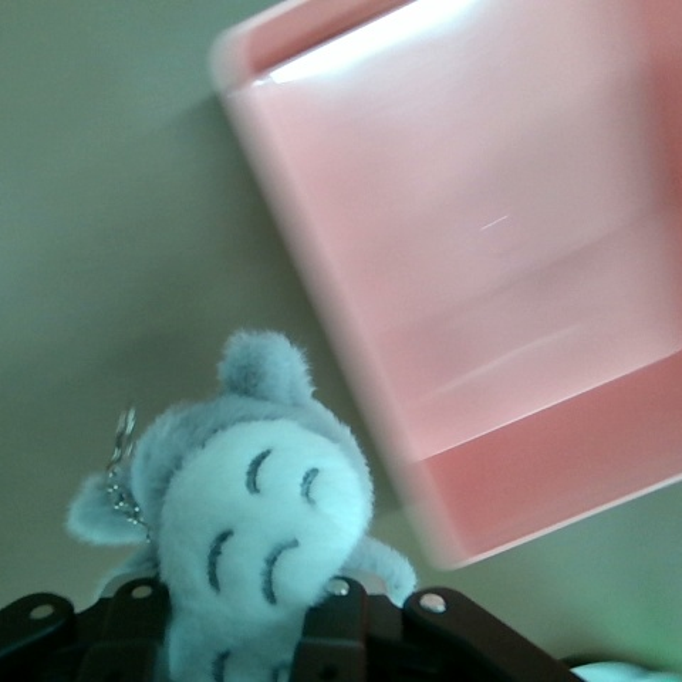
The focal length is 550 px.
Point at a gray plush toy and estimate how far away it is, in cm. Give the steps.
Pixel: (242, 496)
Edge pixels: (157, 575), (355, 444)
Size in pixels = √((355 - 157)² + (575 - 444)²) = 237 px
Real size ≈ 5.2 cm
Distance from the camera = focal length × real size / size in pixels = 550 × 5.2 / 237 = 12.1 cm
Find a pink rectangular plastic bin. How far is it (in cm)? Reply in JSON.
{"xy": [500, 181], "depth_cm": 35.0}
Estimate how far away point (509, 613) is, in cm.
49.5
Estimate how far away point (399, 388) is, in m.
0.400
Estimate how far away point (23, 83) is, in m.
0.313
